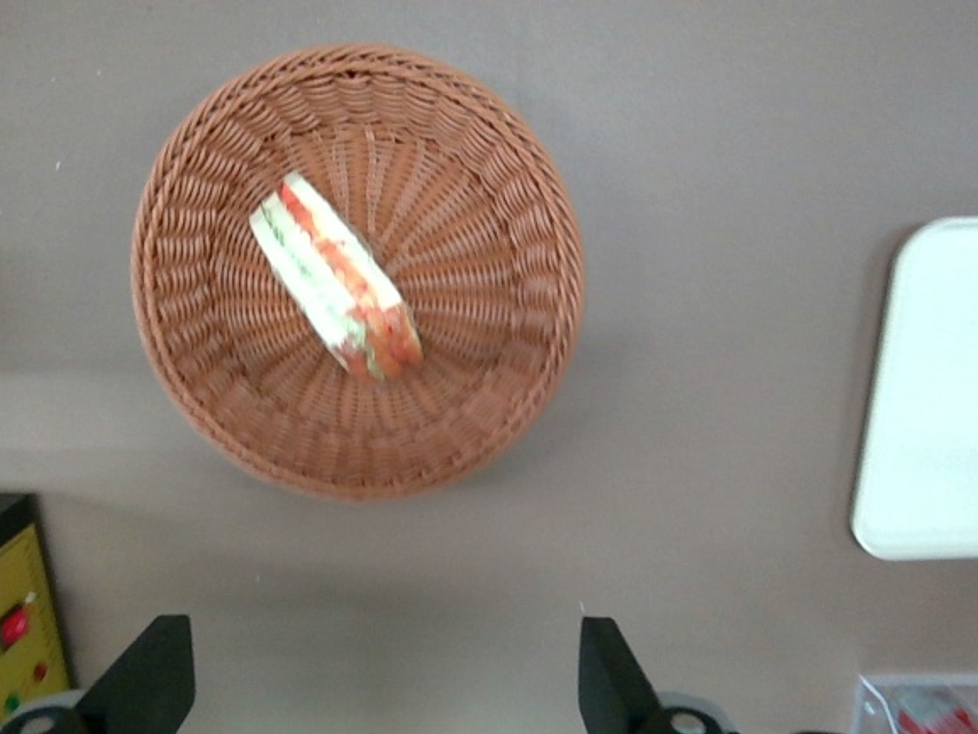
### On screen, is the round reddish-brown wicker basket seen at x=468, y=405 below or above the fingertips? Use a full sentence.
The round reddish-brown wicker basket seen at x=468, y=405 appears above the fingertips in the shot.

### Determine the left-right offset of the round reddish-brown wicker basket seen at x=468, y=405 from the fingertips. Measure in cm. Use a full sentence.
Seen from the wrist camera, the round reddish-brown wicker basket seen at x=468, y=405 is offset from the fingertips by 3.5 cm right.

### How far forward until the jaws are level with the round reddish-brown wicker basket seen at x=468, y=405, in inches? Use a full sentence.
The approach-axis offset between the TCP and the round reddish-brown wicker basket seen at x=468, y=405 is 12.8 in.

